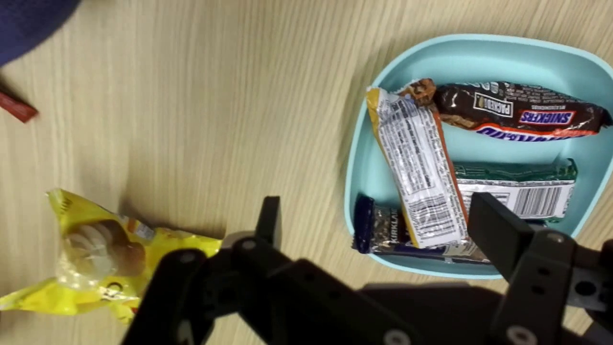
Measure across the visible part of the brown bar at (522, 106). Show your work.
Actual size: about 3.9 cm
Opposite edges: (518, 140), (525, 85)
Apparent size = sqrt((525 - 518)^2 + (140 - 85)^2) = 55 px
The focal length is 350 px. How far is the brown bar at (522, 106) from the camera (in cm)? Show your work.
Depth = focal length * actual size / apparent size = 350 * 3.9 / 55 = 24.8 cm
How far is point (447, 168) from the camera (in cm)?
23.5
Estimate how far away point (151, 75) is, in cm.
26.2
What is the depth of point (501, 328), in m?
0.072
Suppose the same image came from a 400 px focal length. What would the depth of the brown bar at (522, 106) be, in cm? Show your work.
Depth = focal length * actual size / apparent size = 400 * 3.9 / 55 = 28.4 cm
